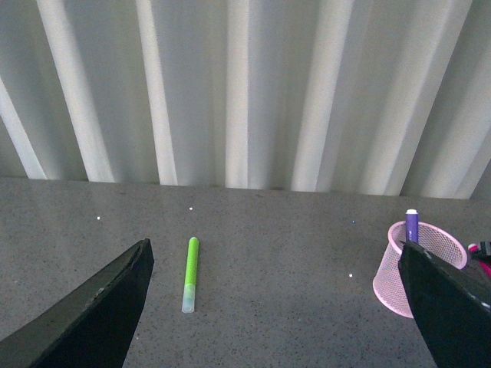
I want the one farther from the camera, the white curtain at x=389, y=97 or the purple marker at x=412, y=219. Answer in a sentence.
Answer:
Of the white curtain at x=389, y=97 and the purple marker at x=412, y=219, the one sitting further away is the white curtain.
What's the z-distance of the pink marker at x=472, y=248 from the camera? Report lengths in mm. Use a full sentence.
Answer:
The camera's distance to the pink marker at x=472, y=248 comes out to 506 mm.
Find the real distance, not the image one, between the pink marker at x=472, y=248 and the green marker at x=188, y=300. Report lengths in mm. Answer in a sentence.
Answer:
A string stretched from the pink marker at x=472, y=248 to the green marker at x=188, y=300 would measure 469 mm.
